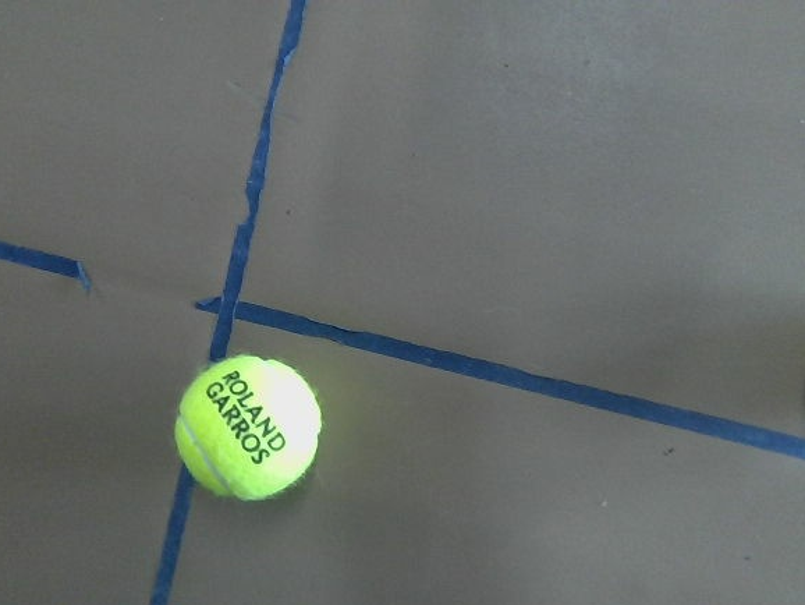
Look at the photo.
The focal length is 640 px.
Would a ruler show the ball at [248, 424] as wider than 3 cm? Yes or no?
Yes.
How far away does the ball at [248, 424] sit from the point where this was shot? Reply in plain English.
Somewhere near 29.6 cm.
